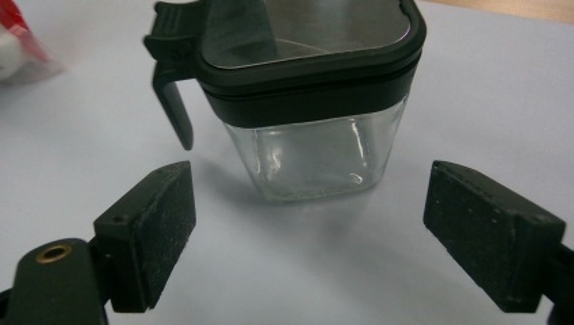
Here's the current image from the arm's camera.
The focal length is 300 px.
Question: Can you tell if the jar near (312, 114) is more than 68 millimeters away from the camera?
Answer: yes

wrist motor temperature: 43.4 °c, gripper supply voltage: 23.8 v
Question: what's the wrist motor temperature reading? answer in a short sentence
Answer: the wrist motor temperature is 43.4 °c.

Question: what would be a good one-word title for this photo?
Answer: container

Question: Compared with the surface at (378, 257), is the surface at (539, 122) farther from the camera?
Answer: yes

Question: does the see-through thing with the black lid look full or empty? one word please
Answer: empty

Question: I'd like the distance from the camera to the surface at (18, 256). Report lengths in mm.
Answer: about 162 millimeters

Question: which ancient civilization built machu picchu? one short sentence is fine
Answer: machu picchu was built by the inca.

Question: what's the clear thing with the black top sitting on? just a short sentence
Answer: it's sitting on a plain white surface.

